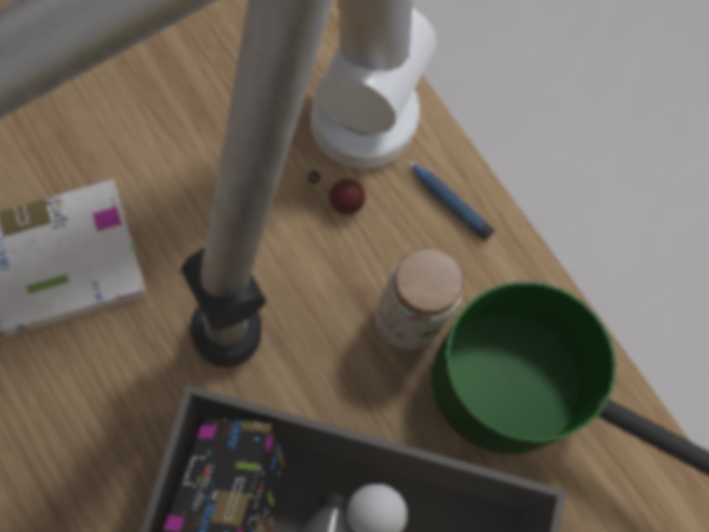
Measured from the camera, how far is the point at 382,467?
3.235 ft

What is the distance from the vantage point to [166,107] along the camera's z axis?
1.14m

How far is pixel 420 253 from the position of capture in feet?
3.15

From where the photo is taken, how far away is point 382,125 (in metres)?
1.04

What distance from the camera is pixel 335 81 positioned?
39.56 inches

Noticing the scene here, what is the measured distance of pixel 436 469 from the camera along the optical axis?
0.93 meters

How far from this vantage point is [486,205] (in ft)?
3.72

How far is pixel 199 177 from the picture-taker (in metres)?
1.11

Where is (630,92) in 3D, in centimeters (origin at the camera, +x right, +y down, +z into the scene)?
(57.0, -35.9, 211.3)

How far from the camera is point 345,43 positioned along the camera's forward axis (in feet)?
3.21
